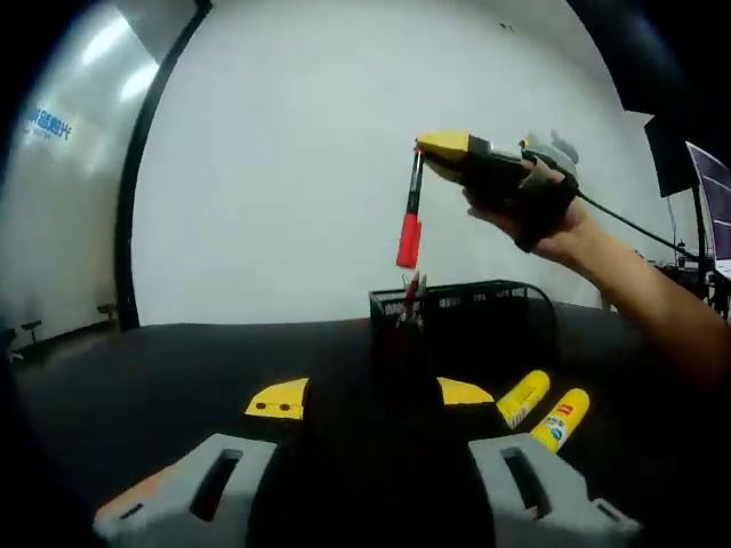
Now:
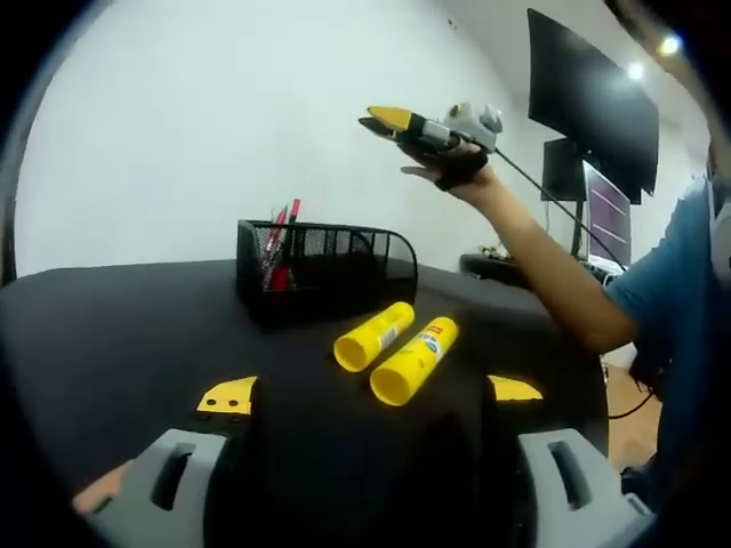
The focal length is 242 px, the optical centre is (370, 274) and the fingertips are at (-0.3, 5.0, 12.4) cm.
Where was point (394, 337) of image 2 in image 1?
[524, 416]
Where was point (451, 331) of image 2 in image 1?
[582, 409]
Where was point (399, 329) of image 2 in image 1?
[531, 405]
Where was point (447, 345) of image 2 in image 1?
[573, 427]
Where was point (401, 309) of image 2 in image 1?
[536, 380]
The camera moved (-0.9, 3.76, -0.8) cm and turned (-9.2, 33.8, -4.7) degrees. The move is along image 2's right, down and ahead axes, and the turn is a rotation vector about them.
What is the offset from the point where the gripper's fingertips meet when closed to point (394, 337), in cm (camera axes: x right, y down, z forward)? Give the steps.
Match in image 1: (524, 416)
Lens distortion: too large to triangulate
Depth by eye: about 20.8 cm
Right of the camera: about 2.1 cm
Down from the camera: about 5.6 cm
Offset = (right, down, depth) - fingertips = (2.1, 5.6, 20.8) - (-0.3, 5.0, 12.4) = (2.4, 0.6, 8.4) cm
Is that point where the fingertips would close? no
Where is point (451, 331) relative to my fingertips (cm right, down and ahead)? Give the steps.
Match in image 1: (582, 409)
Lens distortion: too large to triangulate
Depth by eye: about 20.9 cm
Right of the camera: about 7.5 cm
Down from the camera: about 5.3 cm
Offset = (right, down, depth) - fingertips = (7.5, 5.3, 20.9) - (-0.3, 5.0, 12.4) = (7.8, 0.3, 8.5) cm
Is that point where the fingertips would close? no
